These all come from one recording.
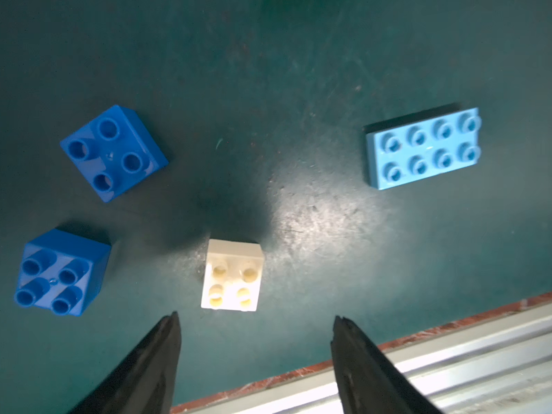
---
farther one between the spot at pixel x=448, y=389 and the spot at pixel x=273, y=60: spot at pixel x=448, y=389
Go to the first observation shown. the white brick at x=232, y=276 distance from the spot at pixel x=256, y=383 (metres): 0.094
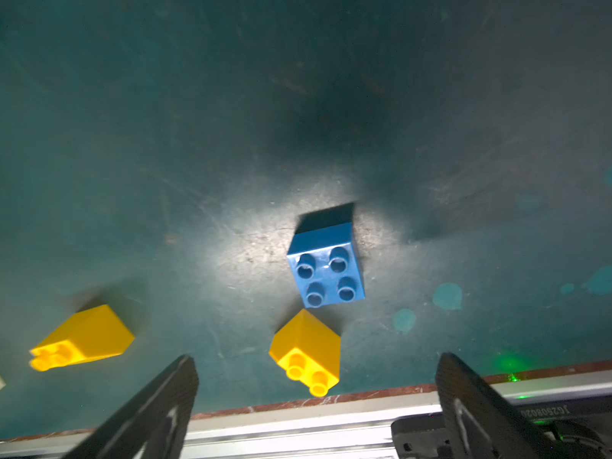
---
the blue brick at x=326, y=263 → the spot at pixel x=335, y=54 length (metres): 0.084
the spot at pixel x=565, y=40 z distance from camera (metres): 0.092
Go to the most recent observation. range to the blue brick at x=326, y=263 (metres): 0.124
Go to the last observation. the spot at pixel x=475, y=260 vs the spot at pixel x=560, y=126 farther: spot at pixel x=475, y=260
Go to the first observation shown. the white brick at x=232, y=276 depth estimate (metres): 0.126
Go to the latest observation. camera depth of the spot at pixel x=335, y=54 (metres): 0.104
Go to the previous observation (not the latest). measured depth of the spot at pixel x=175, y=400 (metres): 0.158
